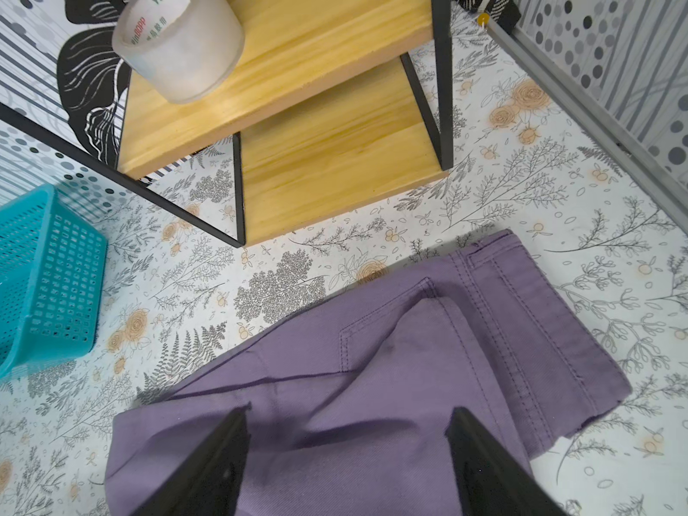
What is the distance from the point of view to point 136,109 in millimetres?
283

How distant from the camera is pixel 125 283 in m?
0.474

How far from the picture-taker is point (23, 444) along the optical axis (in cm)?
44.0

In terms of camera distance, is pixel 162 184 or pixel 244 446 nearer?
pixel 244 446

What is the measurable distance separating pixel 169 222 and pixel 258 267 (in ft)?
0.675

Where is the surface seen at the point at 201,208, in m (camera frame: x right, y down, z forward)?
(-0.229, -0.075, 0.470)

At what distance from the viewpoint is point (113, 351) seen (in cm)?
43.7

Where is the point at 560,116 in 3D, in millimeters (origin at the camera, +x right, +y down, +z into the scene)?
(244, -149, 322)

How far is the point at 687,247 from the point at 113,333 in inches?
27.33

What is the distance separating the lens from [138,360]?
1.364ft

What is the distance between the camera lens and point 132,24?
0.250m

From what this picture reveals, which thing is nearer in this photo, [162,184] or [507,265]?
[507,265]

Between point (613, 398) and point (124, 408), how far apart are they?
542mm

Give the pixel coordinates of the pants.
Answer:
(363,357)

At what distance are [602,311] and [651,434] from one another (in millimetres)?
91

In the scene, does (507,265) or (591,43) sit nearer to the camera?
(507,265)

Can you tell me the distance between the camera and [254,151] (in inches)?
17.82

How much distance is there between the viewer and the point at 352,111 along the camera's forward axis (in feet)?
1.353
